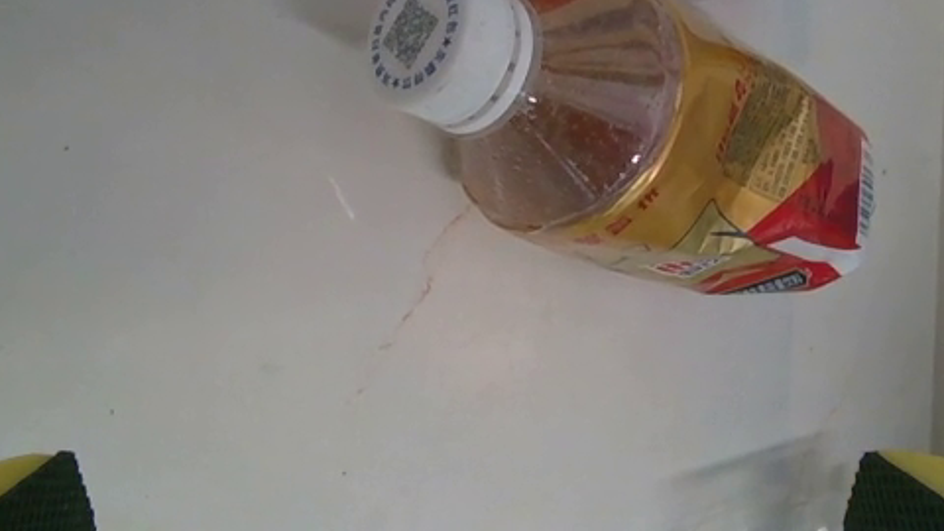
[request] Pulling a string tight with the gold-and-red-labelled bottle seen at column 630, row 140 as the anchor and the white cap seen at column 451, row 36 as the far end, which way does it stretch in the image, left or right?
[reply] Left.
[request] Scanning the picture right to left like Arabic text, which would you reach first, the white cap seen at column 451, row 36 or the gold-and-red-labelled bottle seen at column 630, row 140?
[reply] The gold-and-red-labelled bottle.
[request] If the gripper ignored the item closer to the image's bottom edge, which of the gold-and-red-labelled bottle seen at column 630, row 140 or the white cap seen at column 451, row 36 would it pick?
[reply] The white cap.
